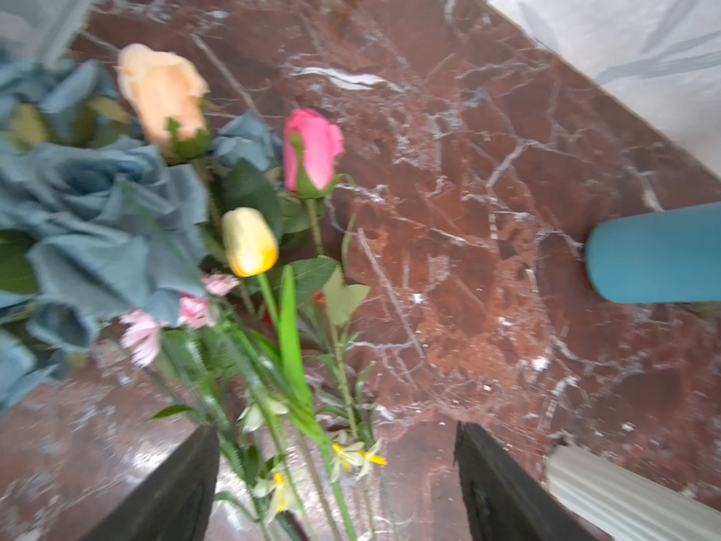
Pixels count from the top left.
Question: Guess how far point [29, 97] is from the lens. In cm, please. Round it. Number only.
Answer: 14

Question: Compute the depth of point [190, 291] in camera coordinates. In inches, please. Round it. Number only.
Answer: 6

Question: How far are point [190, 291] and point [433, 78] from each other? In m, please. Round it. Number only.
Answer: 0.34

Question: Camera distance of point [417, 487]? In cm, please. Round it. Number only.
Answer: 31

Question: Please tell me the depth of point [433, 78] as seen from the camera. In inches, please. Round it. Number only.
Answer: 14

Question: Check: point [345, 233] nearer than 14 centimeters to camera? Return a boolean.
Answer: false

